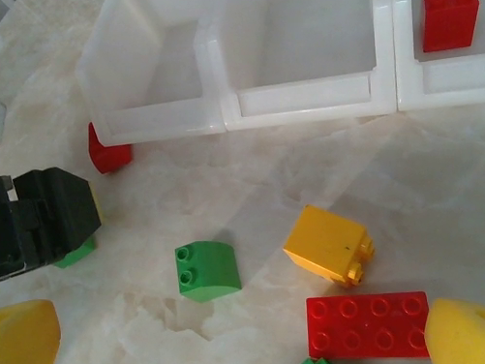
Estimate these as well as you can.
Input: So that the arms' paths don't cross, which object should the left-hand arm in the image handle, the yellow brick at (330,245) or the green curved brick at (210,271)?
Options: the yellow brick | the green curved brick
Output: the green curved brick
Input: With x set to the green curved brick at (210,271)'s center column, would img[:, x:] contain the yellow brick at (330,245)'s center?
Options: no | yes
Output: yes
